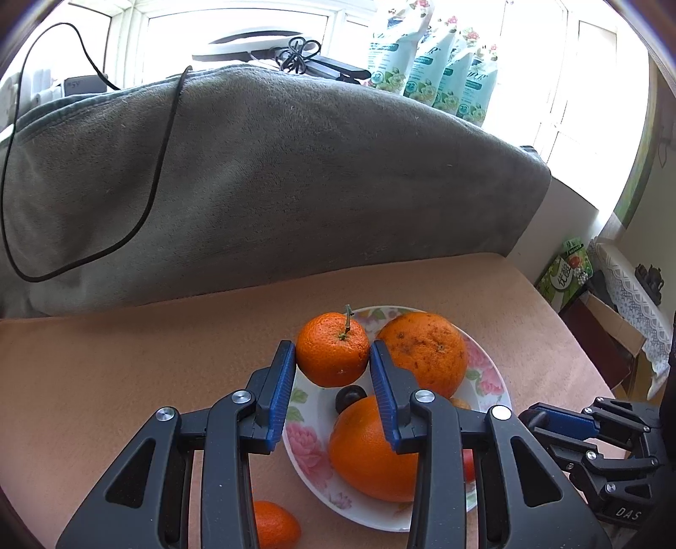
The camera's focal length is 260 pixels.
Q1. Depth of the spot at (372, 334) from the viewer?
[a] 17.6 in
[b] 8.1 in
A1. b

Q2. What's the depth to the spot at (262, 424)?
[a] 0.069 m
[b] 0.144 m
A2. a

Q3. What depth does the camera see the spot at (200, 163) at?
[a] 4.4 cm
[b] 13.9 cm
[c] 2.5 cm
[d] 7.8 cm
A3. b

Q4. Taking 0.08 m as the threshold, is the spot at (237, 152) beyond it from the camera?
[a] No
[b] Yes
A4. b

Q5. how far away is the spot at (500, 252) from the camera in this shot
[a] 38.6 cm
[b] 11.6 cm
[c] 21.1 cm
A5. a

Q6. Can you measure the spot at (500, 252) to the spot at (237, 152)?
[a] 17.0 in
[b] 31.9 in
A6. a

